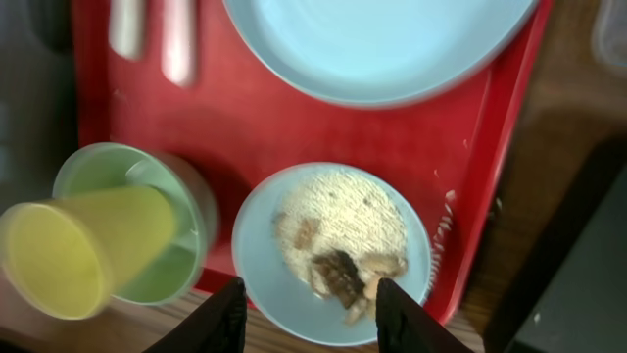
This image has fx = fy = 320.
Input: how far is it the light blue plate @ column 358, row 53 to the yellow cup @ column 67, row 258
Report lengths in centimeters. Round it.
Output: about 23 cm
